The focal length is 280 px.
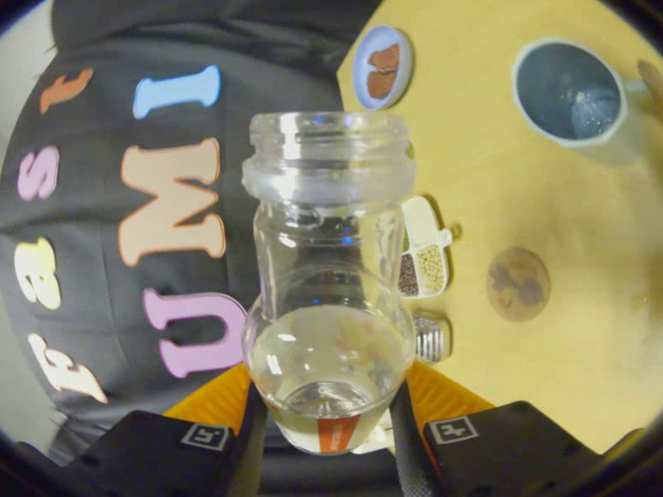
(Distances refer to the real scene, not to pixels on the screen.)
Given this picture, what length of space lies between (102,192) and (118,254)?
21.0cm

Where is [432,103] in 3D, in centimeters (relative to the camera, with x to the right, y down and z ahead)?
(14.1, -23.0, 32.2)

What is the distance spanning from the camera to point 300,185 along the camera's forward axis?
0.207ft

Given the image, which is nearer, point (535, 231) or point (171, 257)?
point (535, 231)

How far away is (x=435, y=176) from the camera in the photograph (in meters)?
0.360

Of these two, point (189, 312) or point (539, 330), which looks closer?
point (539, 330)

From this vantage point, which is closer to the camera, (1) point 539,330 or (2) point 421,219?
(1) point 539,330

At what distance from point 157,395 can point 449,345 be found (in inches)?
32.35

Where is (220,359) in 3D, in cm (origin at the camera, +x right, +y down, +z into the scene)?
(-29.5, 34.1, 65.5)

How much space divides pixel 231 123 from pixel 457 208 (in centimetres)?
62.7

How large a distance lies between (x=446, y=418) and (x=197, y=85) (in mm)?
930

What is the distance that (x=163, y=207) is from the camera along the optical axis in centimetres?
61.8

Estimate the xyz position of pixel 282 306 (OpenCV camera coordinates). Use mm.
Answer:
(-15, 20, 84)

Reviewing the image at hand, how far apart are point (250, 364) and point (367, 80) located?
1.793 ft

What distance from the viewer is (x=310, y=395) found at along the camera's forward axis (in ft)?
0.280

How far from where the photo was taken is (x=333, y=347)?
0.278 feet

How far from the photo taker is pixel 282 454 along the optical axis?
0.590 meters

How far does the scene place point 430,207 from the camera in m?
0.357

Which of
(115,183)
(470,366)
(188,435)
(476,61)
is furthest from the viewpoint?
(115,183)

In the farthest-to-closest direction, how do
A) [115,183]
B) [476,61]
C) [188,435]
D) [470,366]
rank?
[115,183], [470,366], [476,61], [188,435]

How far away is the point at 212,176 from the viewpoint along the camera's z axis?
64.2 centimetres

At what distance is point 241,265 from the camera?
2.177ft

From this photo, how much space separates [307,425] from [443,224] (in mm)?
335
